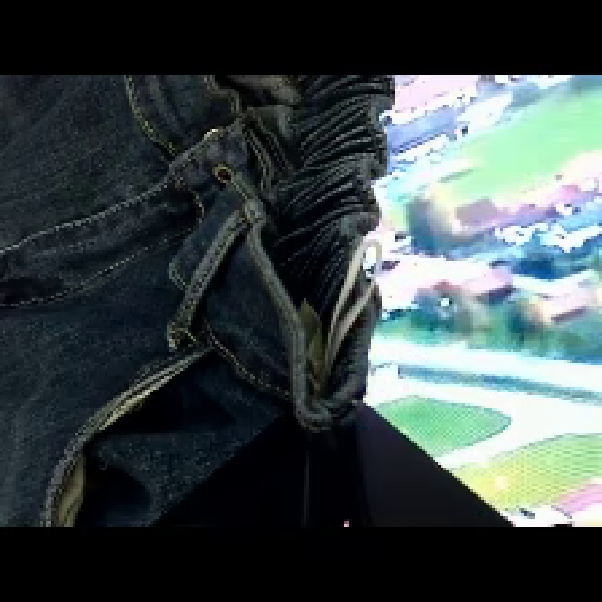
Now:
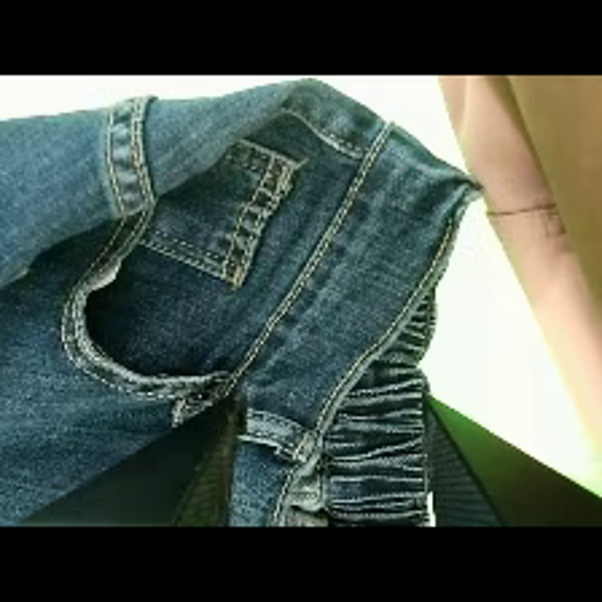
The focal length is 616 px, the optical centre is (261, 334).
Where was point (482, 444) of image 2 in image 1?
on the gripper
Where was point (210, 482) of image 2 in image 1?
on the gripper
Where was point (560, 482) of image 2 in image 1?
on the gripper
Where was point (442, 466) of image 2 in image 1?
on the gripper
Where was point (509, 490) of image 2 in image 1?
on the gripper
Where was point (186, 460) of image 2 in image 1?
on the gripper
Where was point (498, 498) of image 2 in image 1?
on the gripper
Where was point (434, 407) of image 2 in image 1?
on the gripper
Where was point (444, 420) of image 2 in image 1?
on the gripper
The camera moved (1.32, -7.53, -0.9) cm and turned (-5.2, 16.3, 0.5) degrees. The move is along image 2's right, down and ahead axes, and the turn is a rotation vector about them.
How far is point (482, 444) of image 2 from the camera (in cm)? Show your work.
Same point in image 1: it moves with the camera, so can't triangulate
Depth ≈ 13.1 cm
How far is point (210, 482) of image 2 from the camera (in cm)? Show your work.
Same point in image 1: it moves with the camera, so can't triangulate
Depth ≈ 13.2 cm
